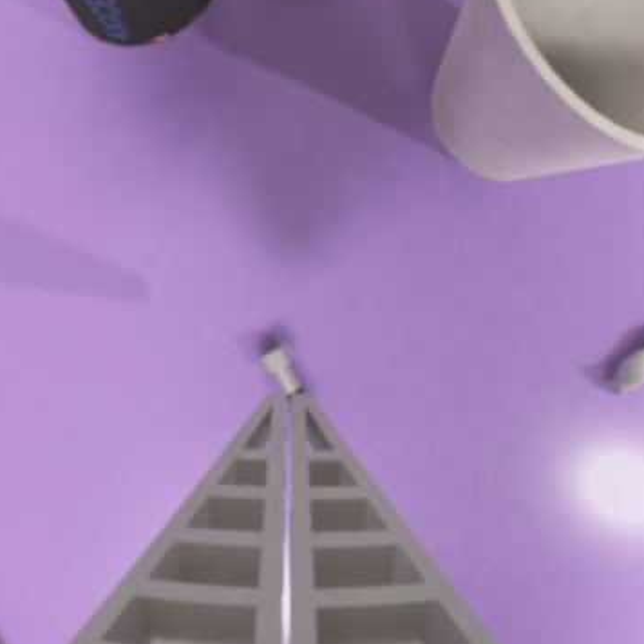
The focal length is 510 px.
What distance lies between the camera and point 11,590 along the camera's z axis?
0.150m

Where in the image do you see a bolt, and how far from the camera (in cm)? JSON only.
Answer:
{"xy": [281, 368], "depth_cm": 14.7}

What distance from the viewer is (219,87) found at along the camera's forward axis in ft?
0.487

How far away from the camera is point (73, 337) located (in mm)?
148

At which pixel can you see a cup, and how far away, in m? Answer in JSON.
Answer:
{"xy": [588, 33], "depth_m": 0.124}

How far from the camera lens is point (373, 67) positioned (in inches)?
6.02

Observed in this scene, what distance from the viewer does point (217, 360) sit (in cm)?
15.3

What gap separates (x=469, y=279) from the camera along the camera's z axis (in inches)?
6.28

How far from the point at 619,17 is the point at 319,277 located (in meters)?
0.122

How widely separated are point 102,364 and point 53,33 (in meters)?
0.118

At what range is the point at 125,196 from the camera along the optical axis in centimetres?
14.7

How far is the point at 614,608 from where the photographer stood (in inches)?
6.88

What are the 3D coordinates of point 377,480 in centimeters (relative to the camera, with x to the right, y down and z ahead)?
(1.8, 5.2, 16.0)

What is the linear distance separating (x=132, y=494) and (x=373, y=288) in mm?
103

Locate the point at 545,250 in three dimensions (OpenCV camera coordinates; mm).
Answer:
(77, -23, 162)
